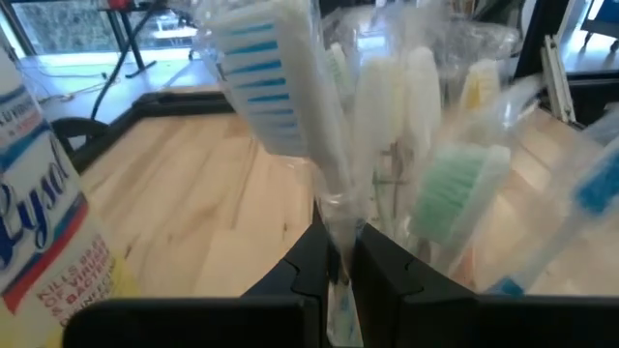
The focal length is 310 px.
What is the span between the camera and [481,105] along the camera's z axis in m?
0.109

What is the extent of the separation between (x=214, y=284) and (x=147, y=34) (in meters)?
4.599

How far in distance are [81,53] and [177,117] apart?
4.887 meters

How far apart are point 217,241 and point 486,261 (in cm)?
25.0

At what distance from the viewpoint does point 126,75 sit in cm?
360.3

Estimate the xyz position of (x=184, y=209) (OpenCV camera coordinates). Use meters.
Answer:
(-0.146, 0.037, 0.359)

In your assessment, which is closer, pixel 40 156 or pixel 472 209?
pixel 472 209

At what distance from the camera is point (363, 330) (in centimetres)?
8.1

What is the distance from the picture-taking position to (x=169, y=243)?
0.313 meters

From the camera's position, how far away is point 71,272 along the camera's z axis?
17.6 cm

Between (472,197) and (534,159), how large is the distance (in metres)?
0.379

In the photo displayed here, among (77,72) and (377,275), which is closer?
(377,275)

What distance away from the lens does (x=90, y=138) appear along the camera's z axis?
49.3 cm

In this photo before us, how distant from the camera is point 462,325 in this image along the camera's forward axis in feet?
0.126

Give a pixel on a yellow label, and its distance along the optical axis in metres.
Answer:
(40, 222), 0.157 metres

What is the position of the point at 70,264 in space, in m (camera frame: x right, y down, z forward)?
(-0.136, 0.049, 0.175)

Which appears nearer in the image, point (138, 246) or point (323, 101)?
point (323, 101)

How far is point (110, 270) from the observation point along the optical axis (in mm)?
208
